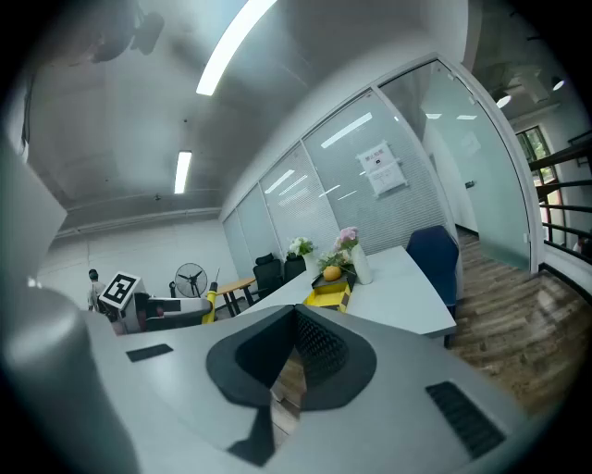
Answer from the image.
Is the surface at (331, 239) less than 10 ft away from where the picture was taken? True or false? True
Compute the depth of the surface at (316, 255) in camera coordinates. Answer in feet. 6.1
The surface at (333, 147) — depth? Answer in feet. 4.8
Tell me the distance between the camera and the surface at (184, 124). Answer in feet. 5.5
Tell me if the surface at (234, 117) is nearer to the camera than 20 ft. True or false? True
